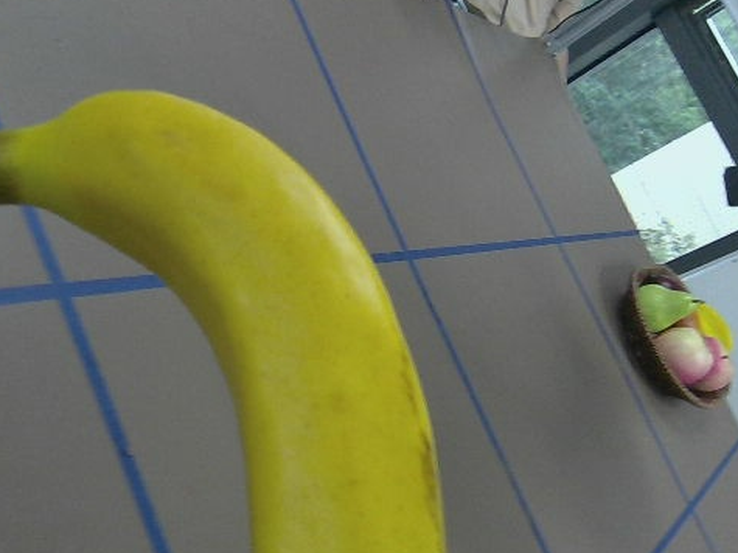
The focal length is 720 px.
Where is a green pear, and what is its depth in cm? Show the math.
Pixel: (664, 305)
Endpoints: (640, 314), (685, 291)
Size in the image = sqrt((685 - 640)**2 + (314 - 291)**2) = 51 px
Actual size ~ 7.3 cm
Depth = focal length * actual size / size in the image = 720 * 7.3 / 51 = 103.1 cm
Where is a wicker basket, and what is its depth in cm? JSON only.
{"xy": [657, 372], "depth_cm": 102.4}
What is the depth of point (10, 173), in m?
0.164
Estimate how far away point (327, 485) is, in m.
0.111
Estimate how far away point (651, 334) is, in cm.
104.5
